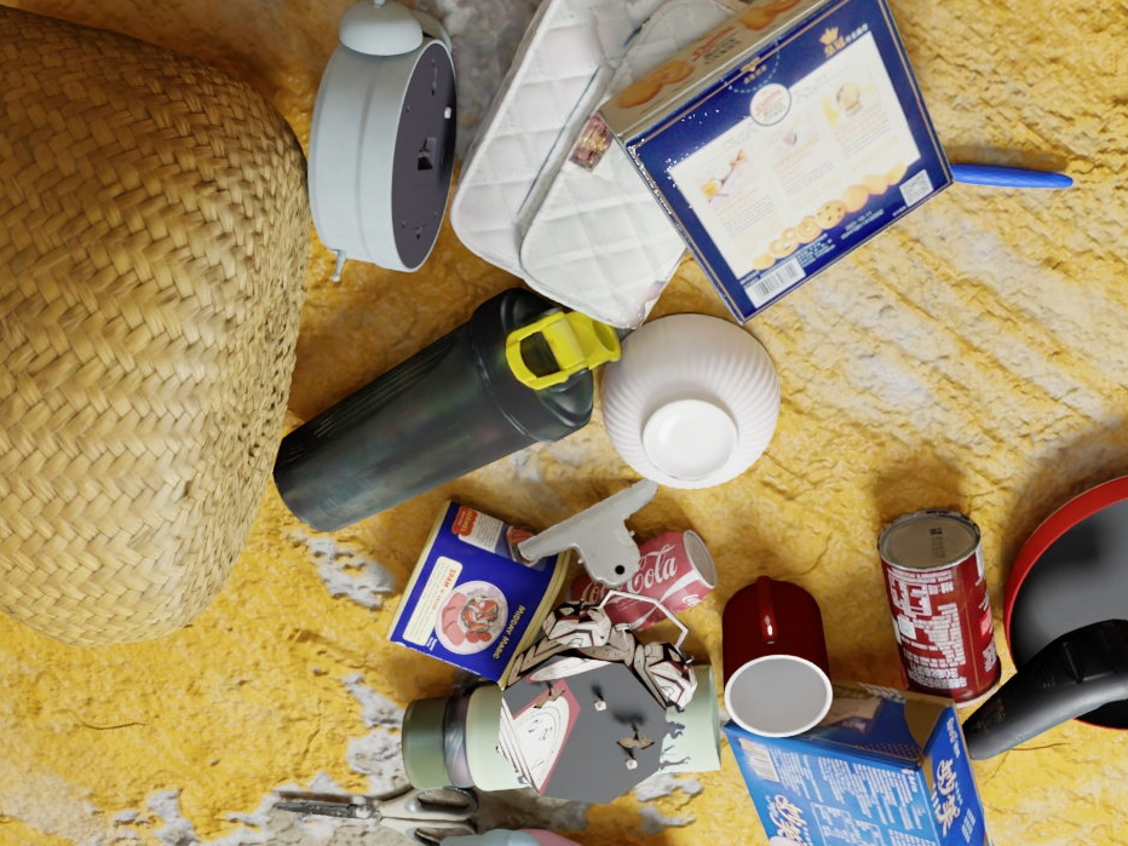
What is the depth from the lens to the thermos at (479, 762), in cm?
82.0
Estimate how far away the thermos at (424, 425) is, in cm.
68.6
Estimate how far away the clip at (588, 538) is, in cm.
72.6
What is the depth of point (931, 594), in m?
0.73
